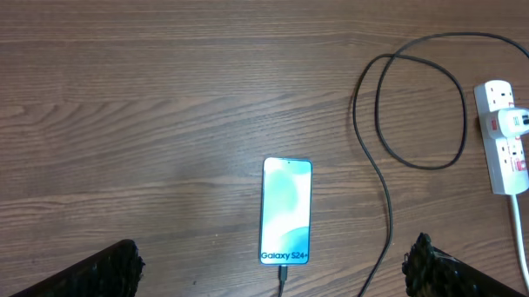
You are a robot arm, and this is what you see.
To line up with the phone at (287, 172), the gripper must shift right.
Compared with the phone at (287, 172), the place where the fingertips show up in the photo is lower.
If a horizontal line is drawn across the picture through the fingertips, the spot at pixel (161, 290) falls below it.
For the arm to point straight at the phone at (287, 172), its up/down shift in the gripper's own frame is 14 centimetres down.
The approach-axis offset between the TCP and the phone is 31 centimetres.
